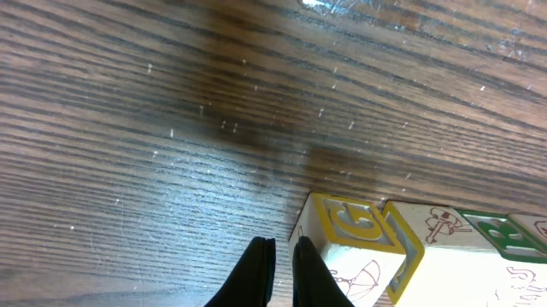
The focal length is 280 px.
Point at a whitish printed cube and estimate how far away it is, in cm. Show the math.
Pixel: (343, 224)
Endpoints: (301, 211), (392, 275)
Span in pixels = sqrt((392 - 301)^2 + (275 - 211)^2) = 111 px
Physical span ≈ 4.0 cm
Depth = focal length * physical span / span in pixels = 280 * 4.0 / 111 = 10.1 cm
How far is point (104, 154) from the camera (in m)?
0.101
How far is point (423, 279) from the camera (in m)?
0.099
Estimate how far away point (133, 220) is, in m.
0.115
